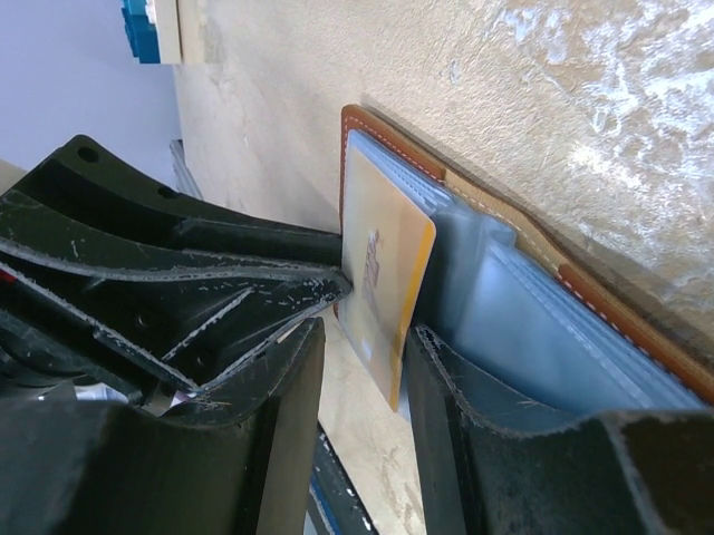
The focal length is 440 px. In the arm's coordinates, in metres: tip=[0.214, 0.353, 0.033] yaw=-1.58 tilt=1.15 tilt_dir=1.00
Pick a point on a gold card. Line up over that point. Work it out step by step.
Gold card: pixel (387, 234)
Spot straight below the gripper: (384, 321)
Gap right in the picture ≈ 0.004 m
Gap up in the picture ≈ 0.032 m
Picture right, in the arm's axes = (cos(yaw), sin(yaw)) = (cos(-1.58), sin(-1.58)) = (-0.009, -1.000)
Picture up, in the arm's axes = (-sin(yaw), cos(yaw)) = (1.000, -0.009)
Move = gap right × picture right + gap up × picture up = 0.004 × (-0.009, -1.000) + 0.032 × (1.000, -0.009) = (0.032, -0.004) m
Target = tip + move = (0.214, 0.353) + (0.032, -0.004) = (0.246, 0.349) m
Length of the move = √(0.032² + (-0.004)²) = 0.032 m
Already lined up (within 0.02 m)? 0.032 ≥ 0.02, so no
